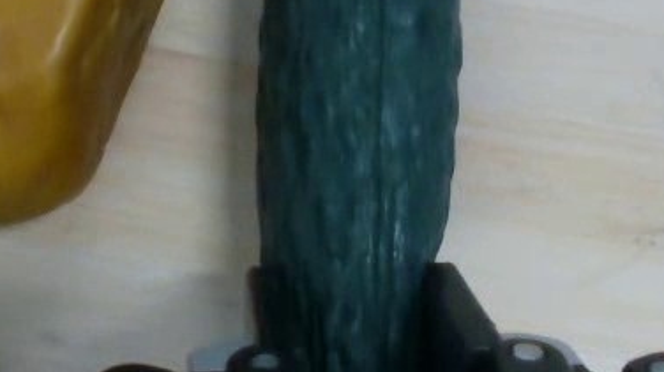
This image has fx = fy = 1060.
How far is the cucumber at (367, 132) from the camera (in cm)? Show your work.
Actual size ≈ 3.6 cm
Edge pixels: (258, 127), (454, 137)
Apparent size = √((454 - 258)² + (137 - 127)²) = 196 px
Distance from the camera = focal length × actual size / apparent size = 1060 × 3.6 / 196 = 19.5 cm
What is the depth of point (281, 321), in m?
0.181
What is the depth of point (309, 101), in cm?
19.3
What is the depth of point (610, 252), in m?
0.226
